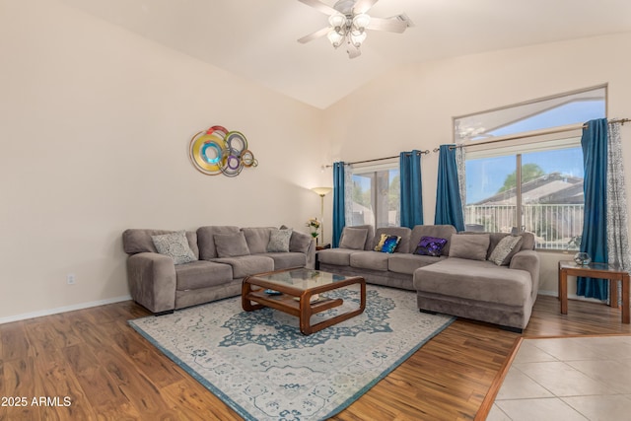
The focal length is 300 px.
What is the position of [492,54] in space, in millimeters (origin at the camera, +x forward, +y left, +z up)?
(4398, -2586, 2276)

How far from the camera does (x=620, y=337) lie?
8.59 ft

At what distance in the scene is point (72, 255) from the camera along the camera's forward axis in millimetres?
3432

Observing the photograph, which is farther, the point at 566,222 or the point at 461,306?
the point at 566,222

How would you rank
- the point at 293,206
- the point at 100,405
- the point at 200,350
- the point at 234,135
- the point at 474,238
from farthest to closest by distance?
the point at 293,206
the point at 234,135
the point at 474,238
the point at 200,350
the point at 100,405

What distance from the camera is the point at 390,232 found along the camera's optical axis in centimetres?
491

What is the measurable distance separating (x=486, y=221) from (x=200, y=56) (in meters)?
4.97

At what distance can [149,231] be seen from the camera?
3.85 m

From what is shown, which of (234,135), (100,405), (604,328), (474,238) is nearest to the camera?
(100,405)

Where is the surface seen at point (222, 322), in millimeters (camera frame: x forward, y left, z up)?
(2943, 911, -1099)

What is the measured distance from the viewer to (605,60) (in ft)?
11.7

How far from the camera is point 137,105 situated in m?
3.95

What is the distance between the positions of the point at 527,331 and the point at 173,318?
340 cm

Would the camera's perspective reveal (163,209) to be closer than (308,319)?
No

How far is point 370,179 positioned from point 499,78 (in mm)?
2680

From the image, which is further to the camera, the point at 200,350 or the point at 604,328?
the point at 604,328

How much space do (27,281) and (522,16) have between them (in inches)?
239

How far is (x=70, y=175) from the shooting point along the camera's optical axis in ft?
11.2

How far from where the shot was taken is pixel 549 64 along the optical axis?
3.94 metres

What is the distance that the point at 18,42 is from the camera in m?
3.13

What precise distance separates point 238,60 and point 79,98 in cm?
218

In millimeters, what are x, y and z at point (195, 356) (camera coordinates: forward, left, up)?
(2258, 899, -1095)

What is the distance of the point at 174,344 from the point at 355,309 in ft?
5.85
